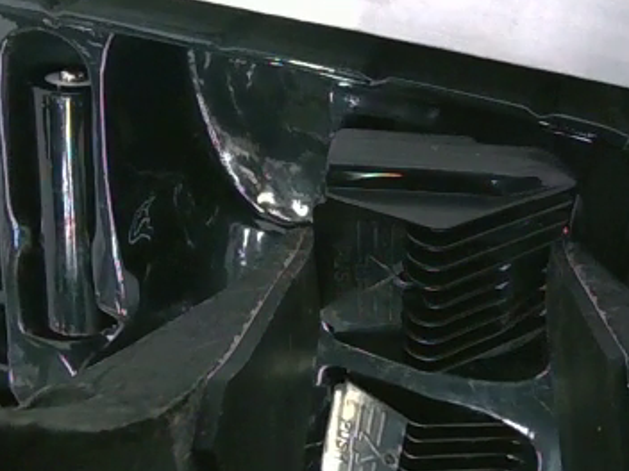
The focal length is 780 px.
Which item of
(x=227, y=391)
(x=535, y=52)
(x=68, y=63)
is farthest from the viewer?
(x=68, y=63)

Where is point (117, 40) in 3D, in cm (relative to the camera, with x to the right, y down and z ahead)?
(-4.0, -4.1, 16.8)

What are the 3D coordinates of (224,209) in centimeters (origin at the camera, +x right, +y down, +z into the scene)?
(-2.2, -0.7, 20.2)

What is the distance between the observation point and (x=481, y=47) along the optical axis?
0.13 metres

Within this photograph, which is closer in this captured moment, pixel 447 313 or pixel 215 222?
pixel 447 313

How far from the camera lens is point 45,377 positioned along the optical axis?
0.22 meters

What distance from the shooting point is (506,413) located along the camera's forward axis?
166mm

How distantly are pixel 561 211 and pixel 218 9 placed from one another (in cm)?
8.0

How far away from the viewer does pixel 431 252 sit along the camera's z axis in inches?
4.97

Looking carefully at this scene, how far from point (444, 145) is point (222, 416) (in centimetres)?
7.9

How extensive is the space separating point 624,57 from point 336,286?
0.06 metres

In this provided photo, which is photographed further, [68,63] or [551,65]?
[68,63]

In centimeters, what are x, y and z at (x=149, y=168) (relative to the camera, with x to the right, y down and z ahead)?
(-3.7, -1.6, 18.7)

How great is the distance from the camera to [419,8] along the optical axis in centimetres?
12.9

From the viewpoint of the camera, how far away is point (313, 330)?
10.1 cm

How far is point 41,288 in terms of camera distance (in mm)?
205

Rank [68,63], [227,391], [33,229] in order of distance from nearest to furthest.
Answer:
[227,391]
[68,63]
[33,229]

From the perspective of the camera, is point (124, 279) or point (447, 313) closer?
point (447, 313)

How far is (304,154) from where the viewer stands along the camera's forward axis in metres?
0.18

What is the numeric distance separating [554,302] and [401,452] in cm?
8.9

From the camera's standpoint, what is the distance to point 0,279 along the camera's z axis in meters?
0.21

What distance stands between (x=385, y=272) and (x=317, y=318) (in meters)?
0.03
